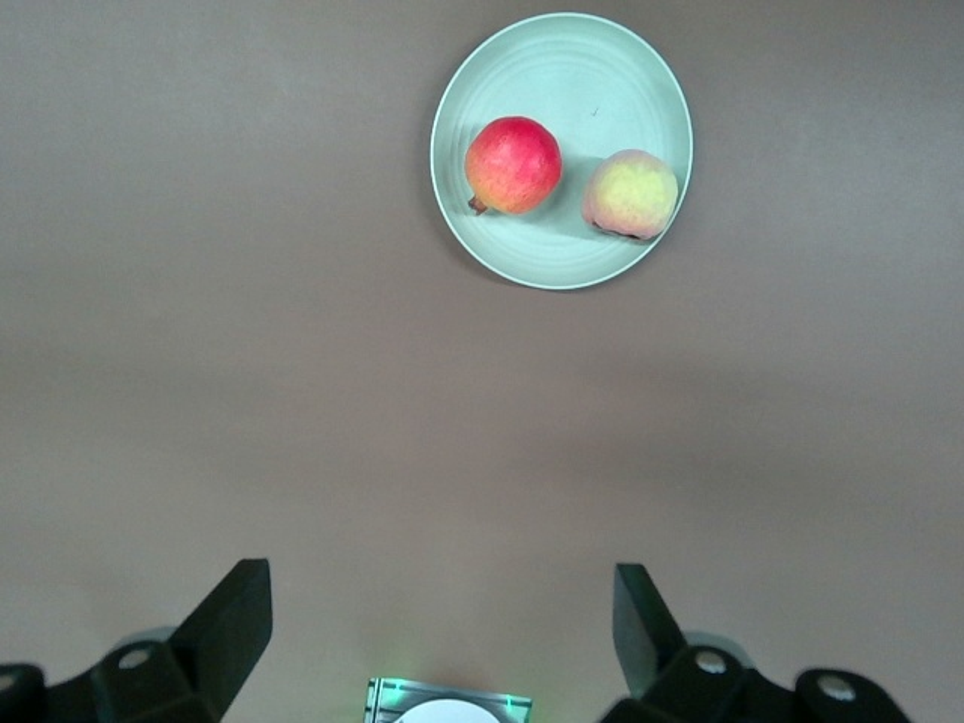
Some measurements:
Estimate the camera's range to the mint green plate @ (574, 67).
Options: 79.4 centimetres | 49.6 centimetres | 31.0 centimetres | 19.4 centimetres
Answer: 49.6 centimetres
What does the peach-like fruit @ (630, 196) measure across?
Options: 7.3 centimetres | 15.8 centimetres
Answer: 7.3 centimetres
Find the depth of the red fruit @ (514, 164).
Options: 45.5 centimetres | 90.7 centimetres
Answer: 45.5 centimetres
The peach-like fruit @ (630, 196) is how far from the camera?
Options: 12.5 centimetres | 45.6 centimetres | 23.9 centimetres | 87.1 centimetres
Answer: 45.6 centimetres
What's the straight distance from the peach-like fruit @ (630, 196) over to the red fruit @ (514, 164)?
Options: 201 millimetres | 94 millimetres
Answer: 94 millimetres
